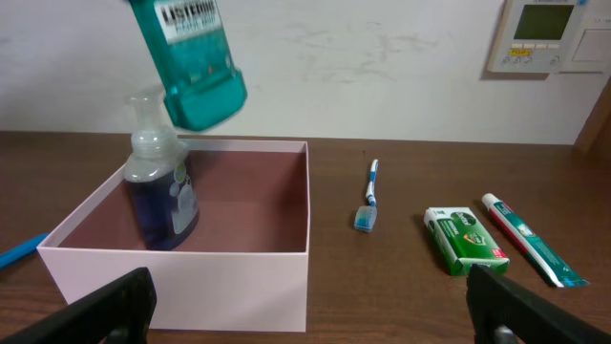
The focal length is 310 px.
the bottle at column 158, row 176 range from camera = 29.7 cm
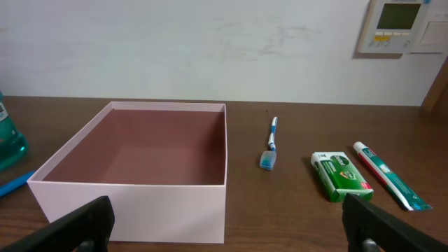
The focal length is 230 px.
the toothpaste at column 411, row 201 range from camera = 30.9 cm
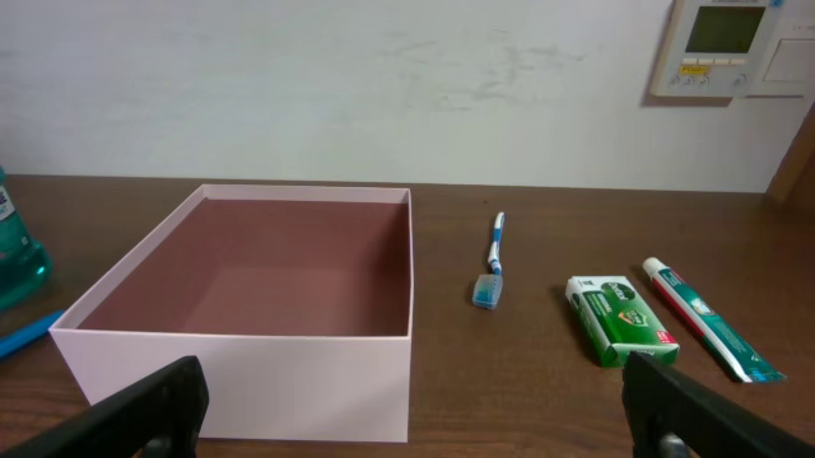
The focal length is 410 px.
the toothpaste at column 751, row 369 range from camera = 30.7 cm
